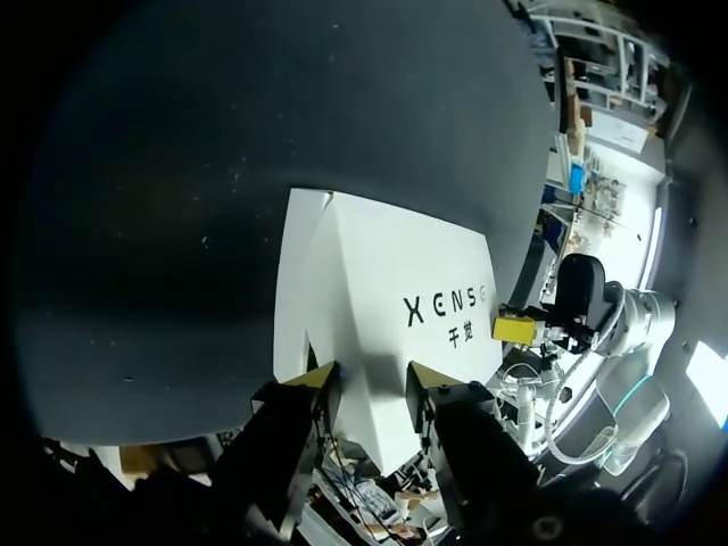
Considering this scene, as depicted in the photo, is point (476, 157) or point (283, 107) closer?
point (283, 107)

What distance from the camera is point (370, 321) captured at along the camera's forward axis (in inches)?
4.31

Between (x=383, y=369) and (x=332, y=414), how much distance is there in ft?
0.108

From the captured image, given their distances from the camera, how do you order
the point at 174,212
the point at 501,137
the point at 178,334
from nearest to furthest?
the point at 174,212 → the point at 178,334 → the point at 501,137

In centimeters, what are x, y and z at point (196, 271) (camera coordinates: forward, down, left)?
(10.5, -0.6, 9.8)

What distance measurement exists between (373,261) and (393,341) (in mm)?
41

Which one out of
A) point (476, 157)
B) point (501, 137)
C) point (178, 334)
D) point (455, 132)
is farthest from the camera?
point (501, 137)

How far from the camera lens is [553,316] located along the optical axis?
242 mm

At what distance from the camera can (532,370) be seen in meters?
1.187

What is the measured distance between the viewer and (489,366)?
21.4cm

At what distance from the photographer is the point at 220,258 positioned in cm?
11.3

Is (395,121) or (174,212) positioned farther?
(395,121)

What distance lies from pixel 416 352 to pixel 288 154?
133 mm

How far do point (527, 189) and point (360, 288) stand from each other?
49.5cm

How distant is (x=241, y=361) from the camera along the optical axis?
14.5 cm

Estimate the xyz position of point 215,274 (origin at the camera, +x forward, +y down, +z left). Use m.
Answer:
(0.114, -0.004, 0.090)

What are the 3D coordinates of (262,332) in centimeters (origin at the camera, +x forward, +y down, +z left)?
(14.9, 3.5, 7.7)

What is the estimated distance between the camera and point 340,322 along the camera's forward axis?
110mm

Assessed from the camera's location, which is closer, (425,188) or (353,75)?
(353,75)

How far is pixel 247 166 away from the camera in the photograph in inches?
4.06

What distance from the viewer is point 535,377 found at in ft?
3.789

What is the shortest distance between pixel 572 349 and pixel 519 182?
31.2cm

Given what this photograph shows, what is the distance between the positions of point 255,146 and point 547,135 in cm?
71.8
